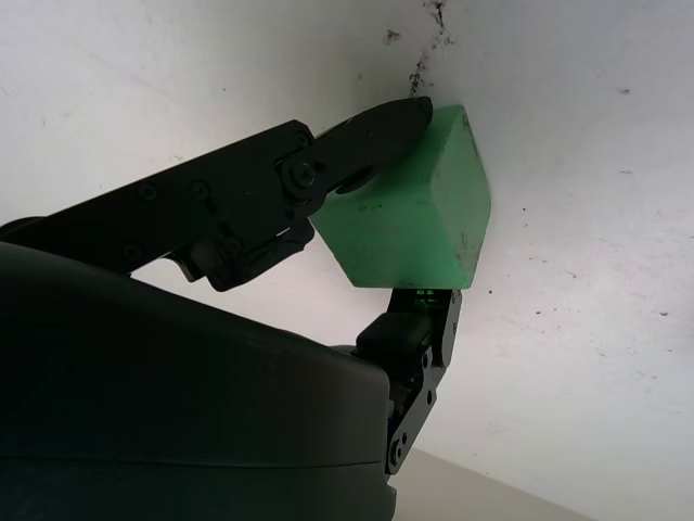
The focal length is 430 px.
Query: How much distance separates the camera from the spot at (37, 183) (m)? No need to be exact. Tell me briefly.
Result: From where the picture was taken, the spot at (37, 183) is about 0.33 m away.
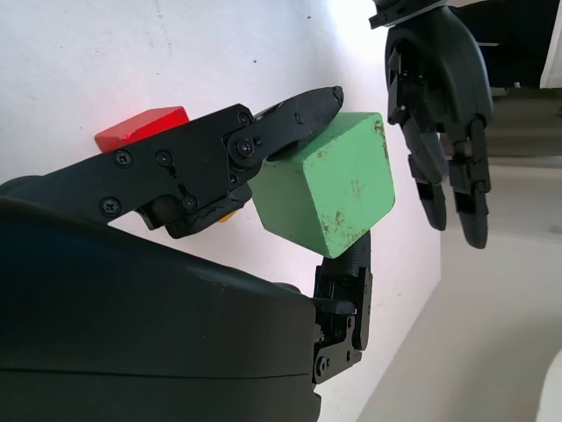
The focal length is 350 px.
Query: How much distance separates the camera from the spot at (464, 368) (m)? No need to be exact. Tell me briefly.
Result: From where the picture was taken, the spot at (464, 368) is about 0.96 m away.
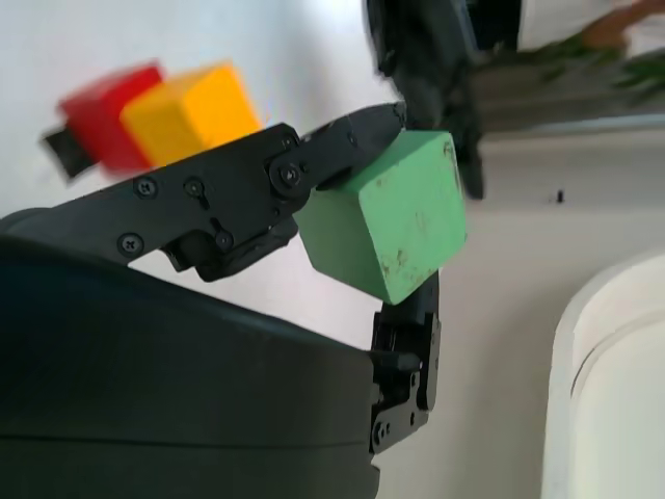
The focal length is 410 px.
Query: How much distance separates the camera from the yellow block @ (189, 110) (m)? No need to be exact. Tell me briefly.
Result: From where the picture was taken, the yellow block @ (189, 110) is about 0.22 m away.
